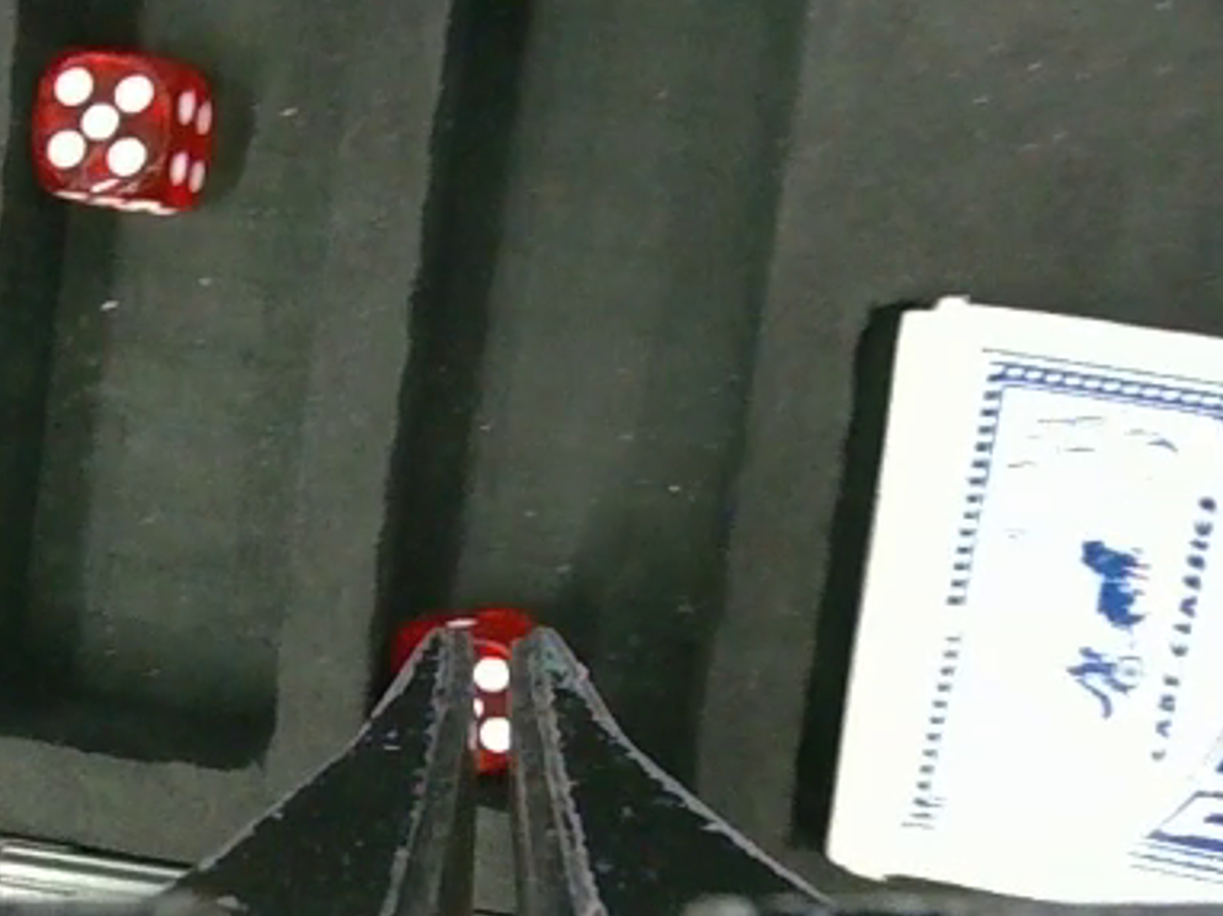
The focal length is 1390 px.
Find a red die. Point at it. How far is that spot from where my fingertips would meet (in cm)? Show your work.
Where the fingertips would meet: at (490, 653), depth ≈ 15.0 cm
Red die: at (120, 107), depth ≈ 16.8 cm
Ahead = object depth - fingertip depth = 16.8 - 15.0 = 1.8 cm
Right of the fingertips ≈ -4.5 cm
Down from the fingertips ≈ -6.4 cm
Straight-line distance = √(ahead² + right² + down²) = √(1.8² + (-4.5)² + (-6.4)²) = 8.0 cm
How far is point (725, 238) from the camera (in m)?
0.181
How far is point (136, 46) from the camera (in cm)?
18.2
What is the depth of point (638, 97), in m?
0.180
